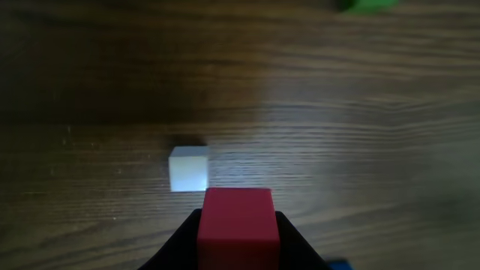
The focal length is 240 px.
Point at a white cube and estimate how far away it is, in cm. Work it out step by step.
Pixel: (188, 169)
Endpoints: (169, 168), (208, 168)
Span in pixels = 208 - 169 = 39 px
True span ≈ 2.6 cm
Distance = focal length × true span / span in pixels = 240 × 2.6 / 39 = 16.0 cm
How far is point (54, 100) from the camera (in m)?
0.174
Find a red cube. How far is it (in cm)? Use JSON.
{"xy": [238, 225], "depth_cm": 7.8}
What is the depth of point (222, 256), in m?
0.074
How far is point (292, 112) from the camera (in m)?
0.192
